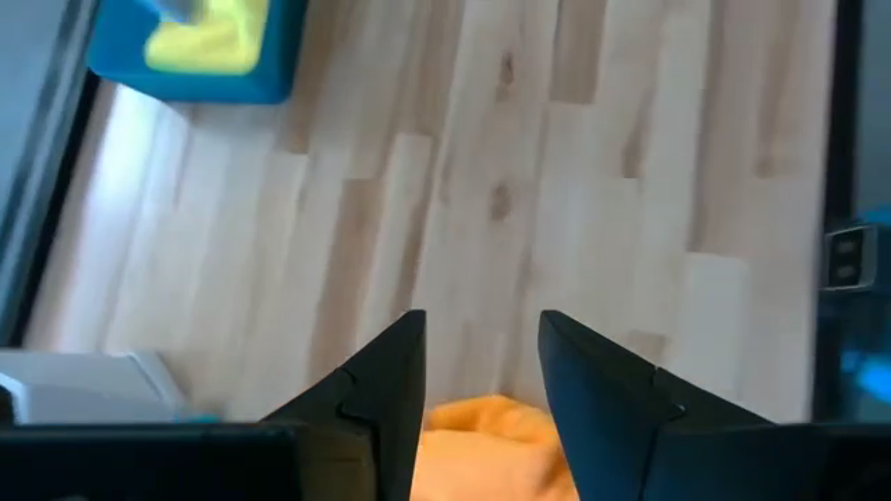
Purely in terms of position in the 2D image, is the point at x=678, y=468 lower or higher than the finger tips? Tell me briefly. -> The point at x=678, y=468 is lower in the 2D image.
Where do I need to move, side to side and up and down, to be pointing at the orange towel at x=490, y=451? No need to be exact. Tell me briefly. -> You'd go 2 cm to the right and 18 cm down.
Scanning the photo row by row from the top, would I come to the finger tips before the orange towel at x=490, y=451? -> Yes.
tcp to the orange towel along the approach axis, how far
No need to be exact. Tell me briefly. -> About 15 cm along the axis.
